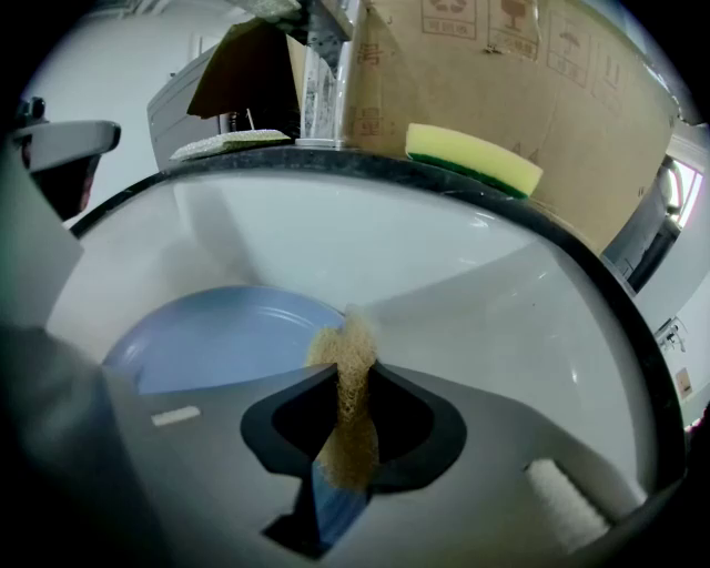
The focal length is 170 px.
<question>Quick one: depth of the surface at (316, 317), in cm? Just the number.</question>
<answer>16.3</answer>
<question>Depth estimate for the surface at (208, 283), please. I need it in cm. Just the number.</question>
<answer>17.3</answer>
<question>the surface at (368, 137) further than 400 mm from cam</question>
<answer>nope</answer>
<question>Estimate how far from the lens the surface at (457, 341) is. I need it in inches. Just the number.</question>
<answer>5.0</answer>
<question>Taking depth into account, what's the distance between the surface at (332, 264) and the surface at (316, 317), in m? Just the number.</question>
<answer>0.058</answer>
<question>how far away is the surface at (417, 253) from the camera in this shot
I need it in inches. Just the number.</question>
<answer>4.6</answer>
